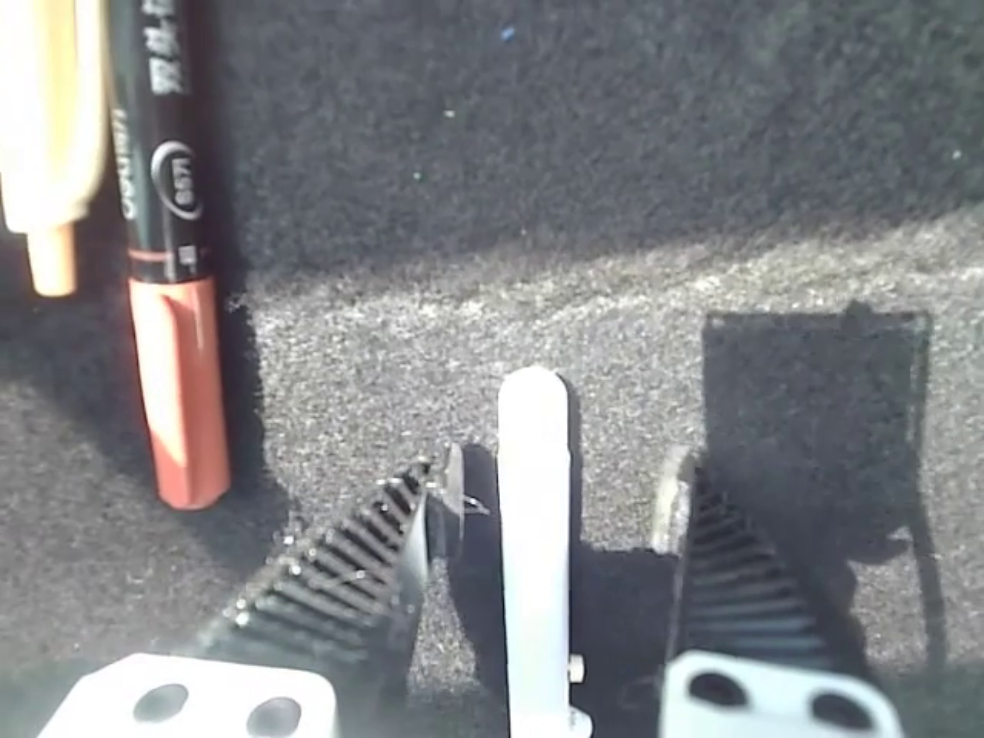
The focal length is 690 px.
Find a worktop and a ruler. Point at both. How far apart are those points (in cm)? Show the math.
Worktop: pixel (692, 152), depth ≈ 11.5 cm
Ruler: pixel (534, 615), depth ≈ 13.3 cm
Gap across the image ≈ 8.7 cm
Depth gap = 13.3 − 11.5 = 1.8 cm
Distance = √(gap across the image² + depth gap²) = √(8.7² + 1.8²) = 8.9 cm
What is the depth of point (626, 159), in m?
0.116
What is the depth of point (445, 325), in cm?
12.6
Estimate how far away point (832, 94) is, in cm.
11.2
